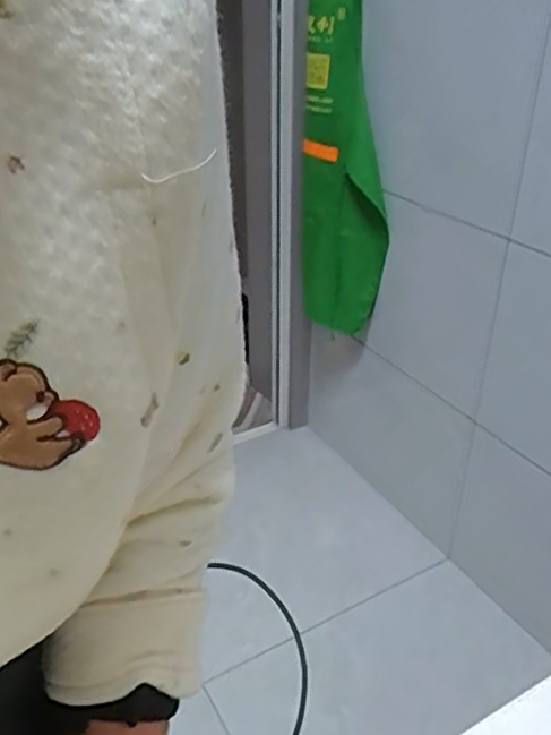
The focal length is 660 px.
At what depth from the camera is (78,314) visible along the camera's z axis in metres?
0.193

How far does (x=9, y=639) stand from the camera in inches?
8.66

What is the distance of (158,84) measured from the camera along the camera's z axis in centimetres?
18.3

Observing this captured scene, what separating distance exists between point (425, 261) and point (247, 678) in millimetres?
906

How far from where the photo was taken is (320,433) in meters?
1.936

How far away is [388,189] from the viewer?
141.6 cm

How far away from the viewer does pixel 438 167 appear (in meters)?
1.314

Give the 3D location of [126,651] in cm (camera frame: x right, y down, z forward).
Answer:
(-7.7, 14.7, 34.4)

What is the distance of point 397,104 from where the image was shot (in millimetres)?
1361

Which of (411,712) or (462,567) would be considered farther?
(462,567)

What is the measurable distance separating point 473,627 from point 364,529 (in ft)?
1.153

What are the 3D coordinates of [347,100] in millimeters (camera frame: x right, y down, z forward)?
(149, -549, 1360)

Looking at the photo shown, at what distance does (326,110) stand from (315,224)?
253 millimetres

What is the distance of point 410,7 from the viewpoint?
122.7cm

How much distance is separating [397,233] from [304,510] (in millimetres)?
791

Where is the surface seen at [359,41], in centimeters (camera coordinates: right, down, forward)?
(16.7, -65.0, 131.6)

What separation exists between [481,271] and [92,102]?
46.42 inches

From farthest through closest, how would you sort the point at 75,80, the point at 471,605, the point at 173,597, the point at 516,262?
1. the point at 471,605
2. the point at 516,262
3. the point at 173,597
4. the point at 75,80

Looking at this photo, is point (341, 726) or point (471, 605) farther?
point (471, 605)

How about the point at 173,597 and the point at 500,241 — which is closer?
the point at 173,597

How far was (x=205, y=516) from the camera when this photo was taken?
0.369 m

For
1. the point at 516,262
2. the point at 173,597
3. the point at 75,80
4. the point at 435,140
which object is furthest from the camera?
the point at 435,140

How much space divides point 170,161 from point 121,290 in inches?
1.59
